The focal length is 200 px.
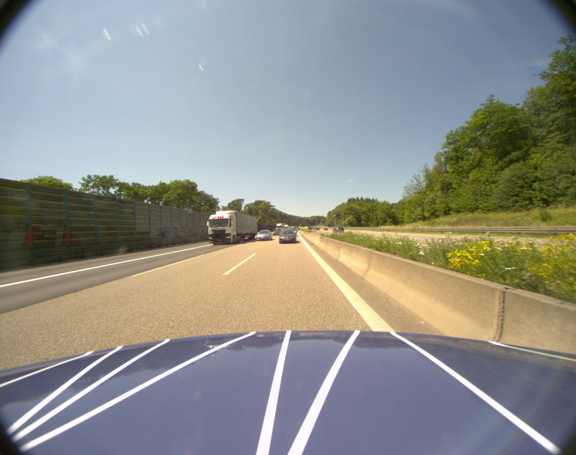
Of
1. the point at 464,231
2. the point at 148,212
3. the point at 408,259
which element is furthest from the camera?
the point at 464,231

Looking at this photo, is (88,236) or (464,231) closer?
(88,236)

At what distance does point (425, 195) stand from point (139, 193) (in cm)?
7286

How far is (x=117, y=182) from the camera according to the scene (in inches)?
1978

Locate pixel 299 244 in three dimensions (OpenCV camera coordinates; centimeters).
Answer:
(105, 143, 1970)

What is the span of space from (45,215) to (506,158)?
164ft

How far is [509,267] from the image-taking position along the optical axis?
2741mm

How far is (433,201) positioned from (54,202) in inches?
2025

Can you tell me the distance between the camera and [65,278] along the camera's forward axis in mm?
7984

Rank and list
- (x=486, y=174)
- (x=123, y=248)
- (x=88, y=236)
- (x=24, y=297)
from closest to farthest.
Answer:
(x=24, y=297), (x=88, y=236), (x=123, y=248), (x=486, y=174)

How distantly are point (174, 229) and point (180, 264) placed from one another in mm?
18740

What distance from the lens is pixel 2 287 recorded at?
22.9 ft

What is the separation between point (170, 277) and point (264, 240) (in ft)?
69.8

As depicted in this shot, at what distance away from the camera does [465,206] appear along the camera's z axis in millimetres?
31474

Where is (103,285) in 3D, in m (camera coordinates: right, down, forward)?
(-6.19, 1.86, 6.74)

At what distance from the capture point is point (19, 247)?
11553mm

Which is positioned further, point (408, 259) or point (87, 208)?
point (87, 208)

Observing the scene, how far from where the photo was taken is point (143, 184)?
64.3 m

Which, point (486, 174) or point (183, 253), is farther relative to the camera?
point (486, 174)

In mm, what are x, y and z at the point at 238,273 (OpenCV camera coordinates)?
(-1955, 1669, 7763)

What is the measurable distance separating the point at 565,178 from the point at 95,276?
39.7 metres

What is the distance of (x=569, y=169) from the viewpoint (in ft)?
67.4

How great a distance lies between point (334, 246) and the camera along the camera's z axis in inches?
403
